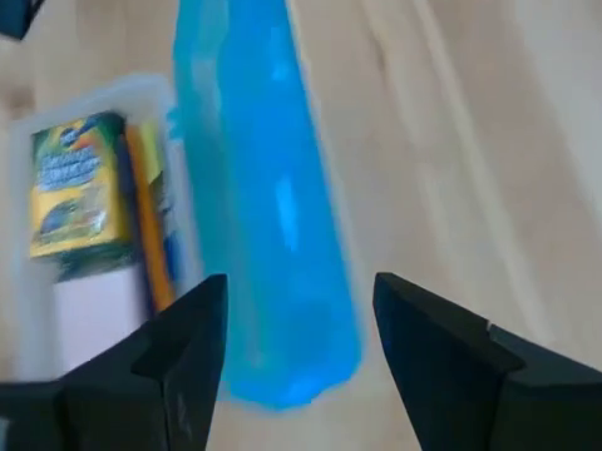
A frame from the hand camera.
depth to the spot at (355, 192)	279 millimetres
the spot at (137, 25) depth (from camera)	340 millimetres
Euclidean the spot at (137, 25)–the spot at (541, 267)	360 millimetres
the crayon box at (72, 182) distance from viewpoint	271 millimetres
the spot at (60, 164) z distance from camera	276 millimetres
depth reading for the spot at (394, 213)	273 millimetres
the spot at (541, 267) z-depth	255 millimetres
